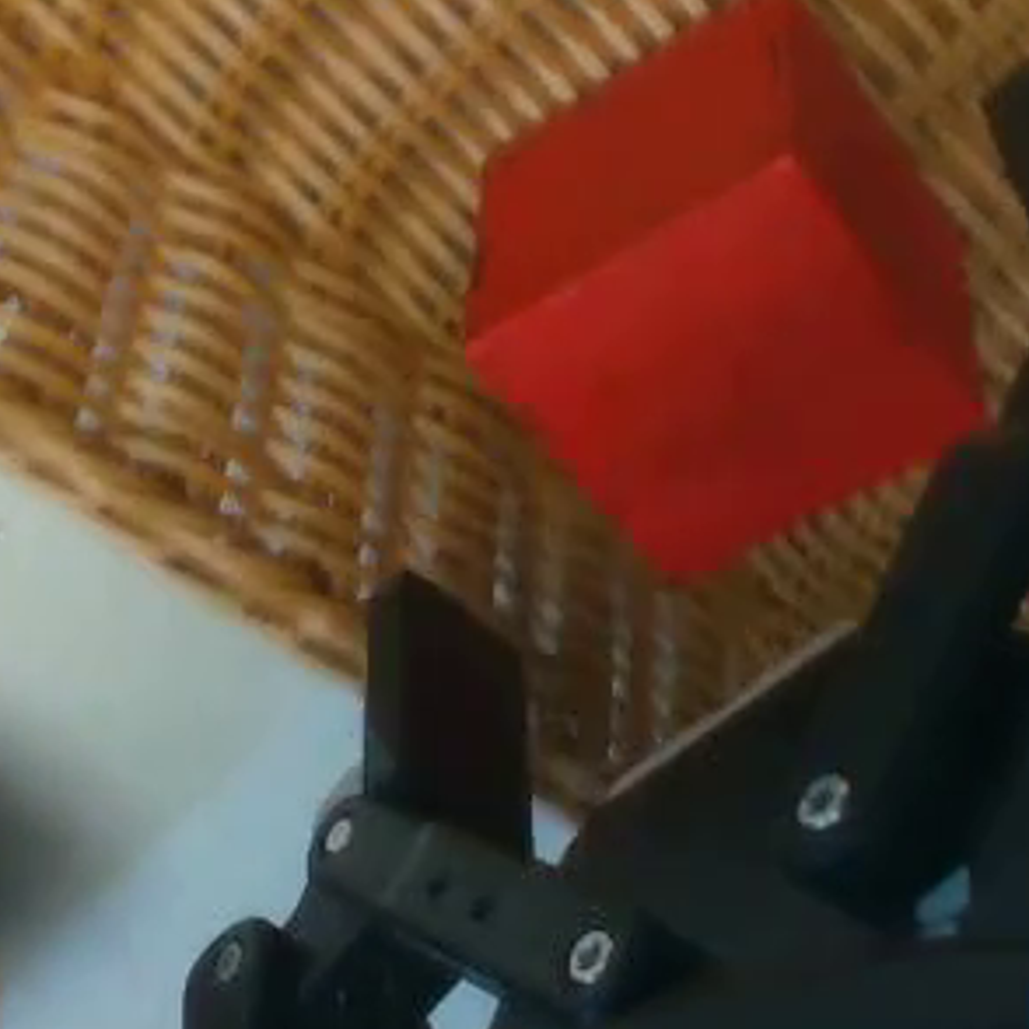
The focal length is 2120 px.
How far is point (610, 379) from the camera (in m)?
0.276
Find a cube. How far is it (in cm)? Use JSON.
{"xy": [722, 278], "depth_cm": 26.4}
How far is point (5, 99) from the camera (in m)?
0.303
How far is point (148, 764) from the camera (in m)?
0.422
